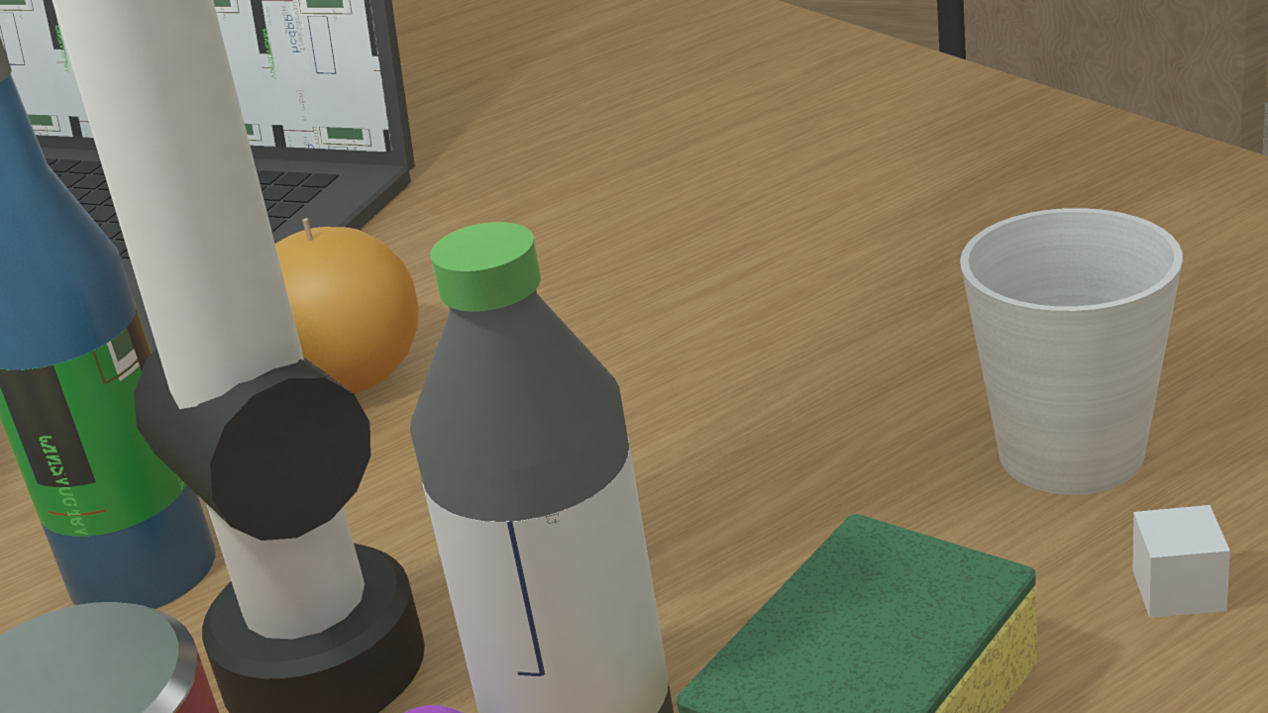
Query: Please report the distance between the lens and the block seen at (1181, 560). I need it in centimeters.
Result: ~57.6 cm
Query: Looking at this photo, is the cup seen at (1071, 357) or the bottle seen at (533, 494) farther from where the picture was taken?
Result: The cup
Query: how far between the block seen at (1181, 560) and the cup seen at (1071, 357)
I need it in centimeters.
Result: ~8.3 cm
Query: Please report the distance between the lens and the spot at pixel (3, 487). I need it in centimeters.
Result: ~76.6 cm
